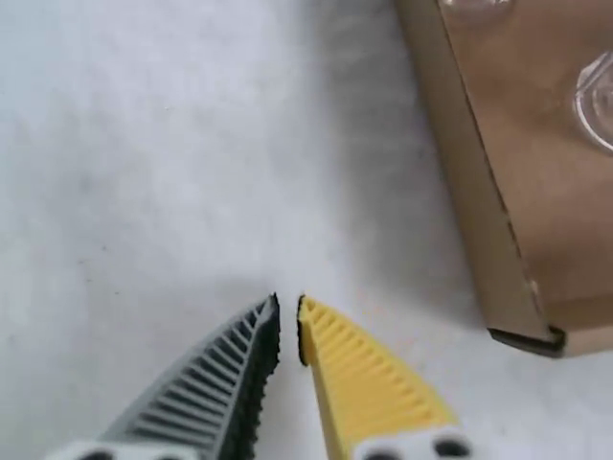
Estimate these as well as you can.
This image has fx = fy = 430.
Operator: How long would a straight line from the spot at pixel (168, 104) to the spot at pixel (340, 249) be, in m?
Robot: roughly 0.092 m
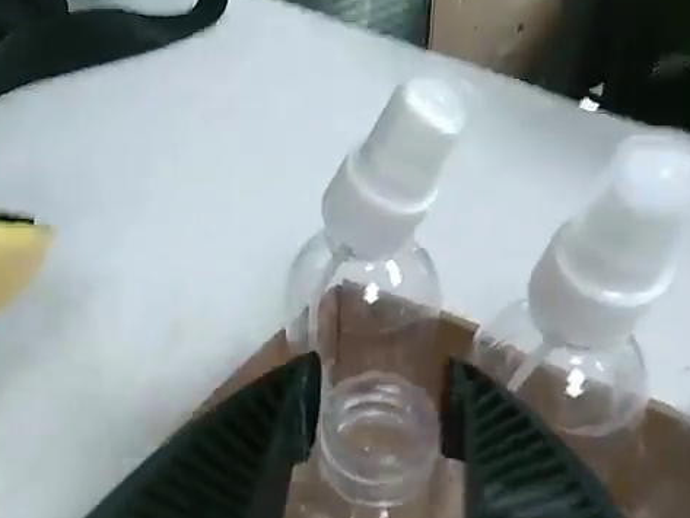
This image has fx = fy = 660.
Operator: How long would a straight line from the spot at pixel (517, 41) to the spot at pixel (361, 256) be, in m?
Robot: roughly 1.244 m
